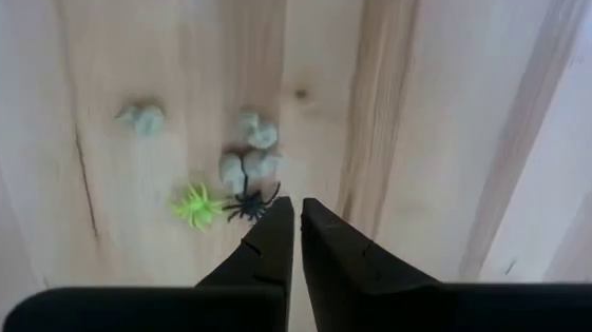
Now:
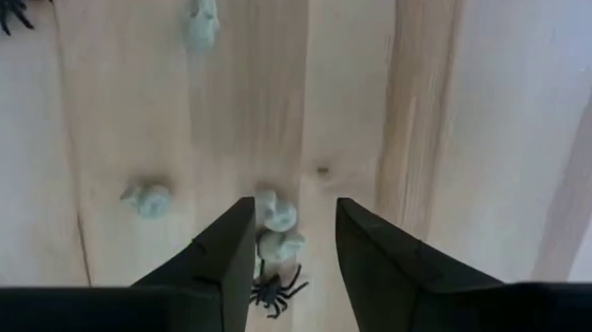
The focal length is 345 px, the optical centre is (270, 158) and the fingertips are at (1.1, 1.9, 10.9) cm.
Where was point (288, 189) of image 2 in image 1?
[269, 110]
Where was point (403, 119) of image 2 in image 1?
[374, 50]
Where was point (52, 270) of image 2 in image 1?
[53, 188]
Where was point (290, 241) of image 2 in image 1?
[271, 157]
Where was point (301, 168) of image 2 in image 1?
[281, 91]
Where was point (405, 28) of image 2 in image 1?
out of view
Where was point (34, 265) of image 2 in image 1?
[37, 183]
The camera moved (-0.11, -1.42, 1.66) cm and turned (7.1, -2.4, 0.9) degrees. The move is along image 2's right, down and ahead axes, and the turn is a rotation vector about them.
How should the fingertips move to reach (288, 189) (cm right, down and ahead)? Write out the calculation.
Same point in image 1: (269, 110)
Lens distortion: small
Corrected for the turn = (269, 110) rotated by (-7.1, 2.4, -0.9) degrees = (283, 153)
Parallax in y = 153 - 189 = -36 px
Pixels from centre = 153 - 158 = -5 px
Depth = (focal length * move down - pixels from centre * move ahead) / parallax = (345 * (-1.42) - (-5) * 1.66) / (-36) = (-489.9 - (-8.3)) / (-36) = -481.6 / (-36) = 13.4 cm
Right of the camera = (x - centre x) * depth / focal length = (288 - 270) * 13.4 / 345 = 0.7 cm
Down from the camera = (y - centre y) * depth / focal length = (189 - 158) * 13.4 / 345 = 1.2 cm
Offset = (right, down, depth) - fingertips = (0.7, 1.2, 13.4) - (1.1, 1.9, 10.9) = (-0.4, -0.7, 2.5) cm
Is that point where the fingertips would close? no
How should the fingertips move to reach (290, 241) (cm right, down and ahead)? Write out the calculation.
Same point in image 1: (271, 157)
Lens distortion: small
Corrected for the turn = (271, 157) rotated by (-7.1, 2.4, -0.9) degrees = (286, 200)
Parallax in y = 200 - 241 = -41 px
Pixels from centre = 200 - 158 = 42 px
Depth = (focal length * move down - pixels from centre * move ahead) / parallax = (345 * (-1.42) - 42 * 1.66) / (-41) = (-489.9 - 69.72) / (-41) = -559.62 / (-41) = 13.6 cm
Right of the camera = (x - centre x) * depth / focal length = (290 - 270) * 13.6 / 345 = 0.8 cm
Down from the camera = (y - centre y) * depth / focal length = (241 - 158) * 13.6 / 345 = 3.3 cm
Offset = (right, down, depth) - fingertips = (0.8, 3.3, 13.6) - (1.1, 1.9, 10.9) = (-0.3, 1.4, 2.7) cm
Is that point where the fingertips would close? no
